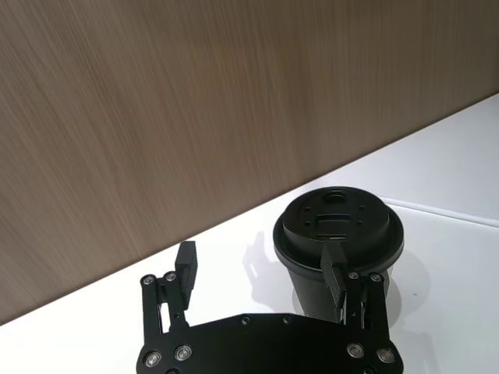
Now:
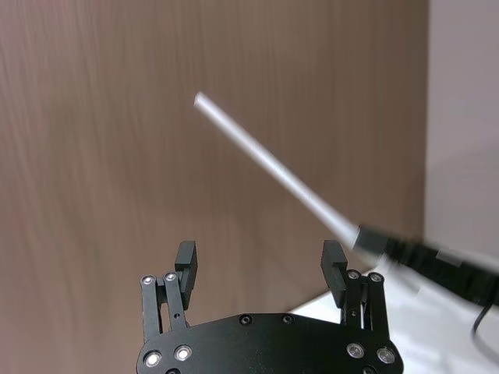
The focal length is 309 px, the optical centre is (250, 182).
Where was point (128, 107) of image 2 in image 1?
out of view
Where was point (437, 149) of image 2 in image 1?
out of view
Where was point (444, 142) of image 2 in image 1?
out of view
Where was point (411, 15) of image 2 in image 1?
out of view
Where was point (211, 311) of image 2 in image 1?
[251, 186]
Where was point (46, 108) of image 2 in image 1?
out of view
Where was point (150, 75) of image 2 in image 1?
out of view
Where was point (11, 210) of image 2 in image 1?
[16, 78]
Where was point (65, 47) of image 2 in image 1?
out of view
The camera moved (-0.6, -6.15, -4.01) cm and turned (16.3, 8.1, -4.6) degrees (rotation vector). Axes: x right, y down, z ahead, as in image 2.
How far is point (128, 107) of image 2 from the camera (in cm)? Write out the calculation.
Same point in image 1: out of view, so can't triangulate
Depth by eye ~ 32.0 cm
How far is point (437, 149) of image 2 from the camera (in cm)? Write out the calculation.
Same point in image 1: out of view, so can't triangulate
Depth by eye ~ 58.3 cm
